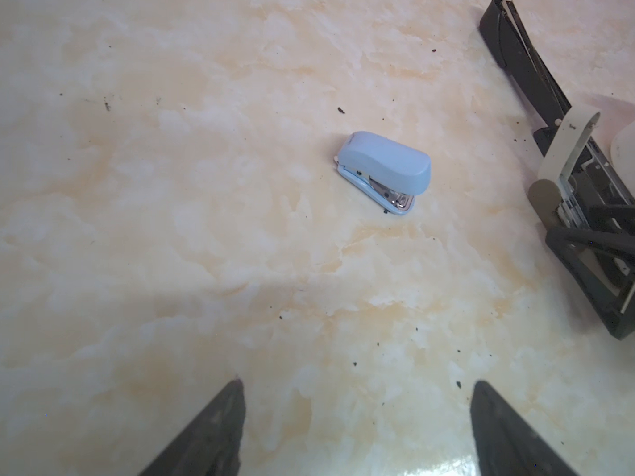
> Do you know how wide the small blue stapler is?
4 cm
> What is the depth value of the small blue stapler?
19 cm
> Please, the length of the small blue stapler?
6 cm
